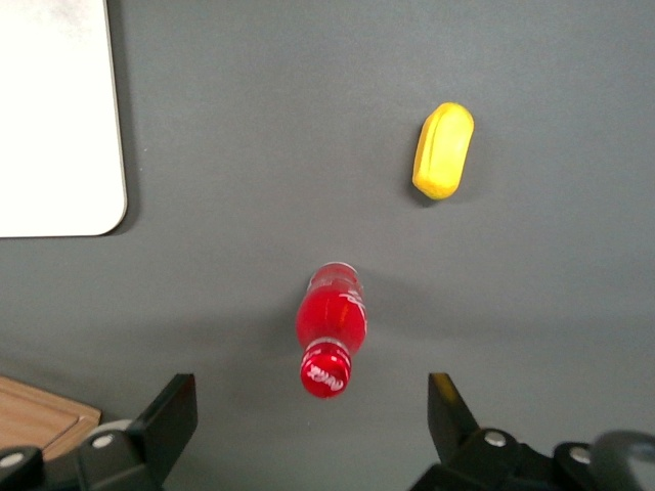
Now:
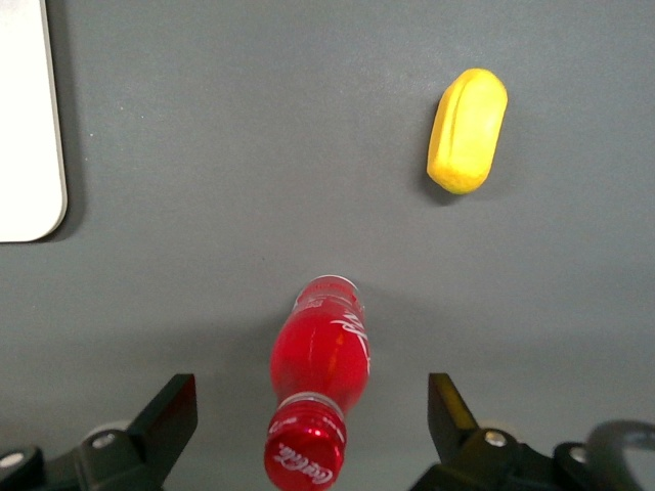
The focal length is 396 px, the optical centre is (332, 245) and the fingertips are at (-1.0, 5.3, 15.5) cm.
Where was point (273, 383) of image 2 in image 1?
[300, 336]
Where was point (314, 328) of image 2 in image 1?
[327, 299]
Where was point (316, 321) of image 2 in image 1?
[328, 295]
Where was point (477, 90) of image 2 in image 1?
[449, 121]
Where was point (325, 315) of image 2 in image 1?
[334, 291]
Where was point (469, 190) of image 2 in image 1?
[444, 197]
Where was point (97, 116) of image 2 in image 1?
[150, 134]
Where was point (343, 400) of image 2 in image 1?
[349, 345]
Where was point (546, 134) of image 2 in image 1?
[506, 151]
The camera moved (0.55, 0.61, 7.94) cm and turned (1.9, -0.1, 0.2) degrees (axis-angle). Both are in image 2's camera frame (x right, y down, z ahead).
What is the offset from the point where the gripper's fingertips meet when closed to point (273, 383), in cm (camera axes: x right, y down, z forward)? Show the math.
In image 1: (300, 336)
Lens distortion: small
Corrected for the turn = (300, 336) rotated by (-1.9, 0.1, -0.2) degrees = (301, 350)
Shift in y = 350 - 383 = -33 px
Pixels from centre = 350 - 245 = 105 px
Depth = (focal length * move down - pixels from centre * move ahead) / shift = (396 * 0.61 - 105 * 7.94) / (-33) = (241.56 - 833.7) / (-33) = -592.14 / (-33) = 17.9 cm
Right of the camera = (x - centre x) * depth / focal length = (273 - 332) * 17.9 / 396 = -2.7 cm
Down from the camera = (y - centre y) * depth / focal length = (383 - 245) * 17.9 / 396 = 6.2 cm
From the fingertips = (right, down, depth) - fingertips = (-2.7, 6.2, 17.9) - (-1.0, 5.3, 15.5) = (-1.7, 0.9, 2.4) cm
Between the fingers? no
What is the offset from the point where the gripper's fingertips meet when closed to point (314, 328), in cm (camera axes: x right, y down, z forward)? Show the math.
In image 1: (327, 299)
Lens distortion: small
Corrected for the turn = (327, 299) rotated by (-1.9, 0.1, -0.2) degrees = (328, 312)
Shift in y = 312 - 328 = -16 px
Pixels from centre = 312 - 245 = 67 px
Depth = (focal length * move down - pixels from centre * move ahead) / shift = (396 * 0.61 - 67 * 7.94) / (-16) = (241.56 - 531.98) / (-16) = -290.42 / (-16) = 18.2 cm
Right of the camera = (x - centre x) * depth / focal length = (314 - 332) * 18.2 / 396 = -0.8 cm
Down from the camera = (y - centre y) * depth / focal length = (328 - 245) * 18.2 / 396 = 3.8 cm
From the fingertips = (right, down, depth) - fingertips = (-0.8, 3.8, 18.2) - (-1.0, 5.3, 15.5) = (0.2, -1.5, 2.7) cm
Between the fingers? no
